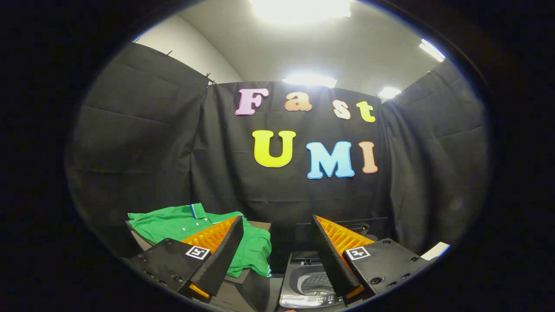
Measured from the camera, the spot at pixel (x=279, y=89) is 46.8 inches away.
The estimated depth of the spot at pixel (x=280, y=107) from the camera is 45.5 inches.
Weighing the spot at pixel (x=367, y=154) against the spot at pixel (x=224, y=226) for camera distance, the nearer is the spot at pixel (x=224, y=226).
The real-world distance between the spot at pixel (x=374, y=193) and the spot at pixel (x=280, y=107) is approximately 46.2 inches.
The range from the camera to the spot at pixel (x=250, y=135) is 42.6 inches.
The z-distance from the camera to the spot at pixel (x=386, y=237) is 31.0 inches.
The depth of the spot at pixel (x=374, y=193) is 39.1 inches.
